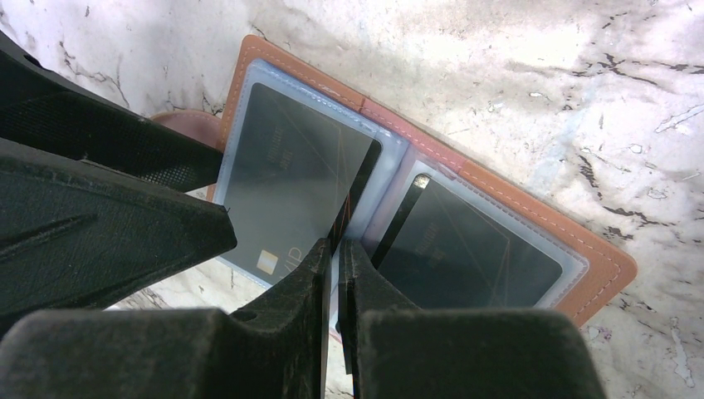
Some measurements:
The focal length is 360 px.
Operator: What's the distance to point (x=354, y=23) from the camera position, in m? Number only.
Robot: 0.127
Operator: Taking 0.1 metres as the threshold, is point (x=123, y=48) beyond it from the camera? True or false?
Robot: true
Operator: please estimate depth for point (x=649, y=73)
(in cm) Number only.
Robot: 9.4
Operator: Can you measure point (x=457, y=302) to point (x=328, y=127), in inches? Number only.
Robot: 3.1
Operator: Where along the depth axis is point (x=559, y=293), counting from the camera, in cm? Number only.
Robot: 11.5
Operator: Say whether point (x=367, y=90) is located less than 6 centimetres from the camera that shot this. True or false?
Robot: false
